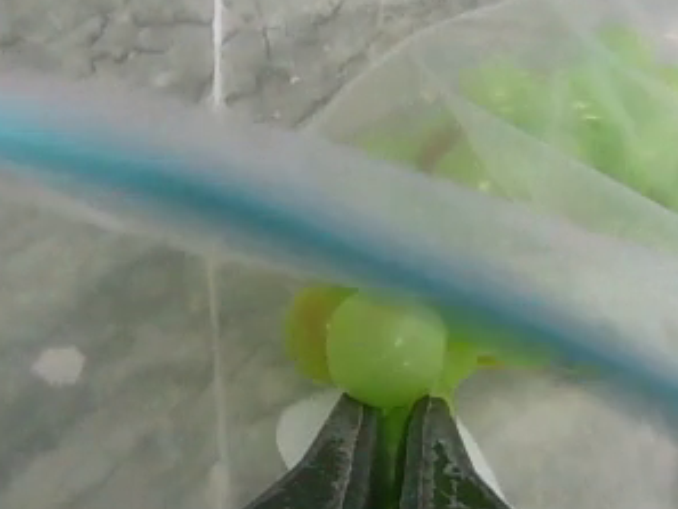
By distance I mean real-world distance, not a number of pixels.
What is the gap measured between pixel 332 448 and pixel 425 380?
0.096 feet

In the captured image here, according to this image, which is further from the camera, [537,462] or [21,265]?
[537,462]

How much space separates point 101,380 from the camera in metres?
0.156

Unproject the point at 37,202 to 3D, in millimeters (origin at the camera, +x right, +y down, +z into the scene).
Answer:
(-50, -9, 157)

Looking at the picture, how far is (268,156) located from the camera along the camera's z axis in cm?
17.8

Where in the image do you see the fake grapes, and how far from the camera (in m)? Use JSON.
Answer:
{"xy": [612, 126], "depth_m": 0.226}

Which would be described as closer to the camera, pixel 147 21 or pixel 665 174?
pixel 147 21

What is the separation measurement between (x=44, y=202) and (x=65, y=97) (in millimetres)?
19

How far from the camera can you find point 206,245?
0.555 ft

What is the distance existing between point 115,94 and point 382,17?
0.209 ft

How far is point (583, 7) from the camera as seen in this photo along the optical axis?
23.2 cm

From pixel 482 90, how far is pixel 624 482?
0.328 feet

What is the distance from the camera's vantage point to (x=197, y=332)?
0.543ft

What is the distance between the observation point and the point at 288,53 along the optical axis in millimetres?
186

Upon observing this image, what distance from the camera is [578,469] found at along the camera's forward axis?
20.2 cm

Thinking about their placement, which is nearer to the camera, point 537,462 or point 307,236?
point 307,236

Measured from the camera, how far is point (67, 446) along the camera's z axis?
0.151 meters

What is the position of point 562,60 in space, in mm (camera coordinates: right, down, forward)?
(57, -49, 224)
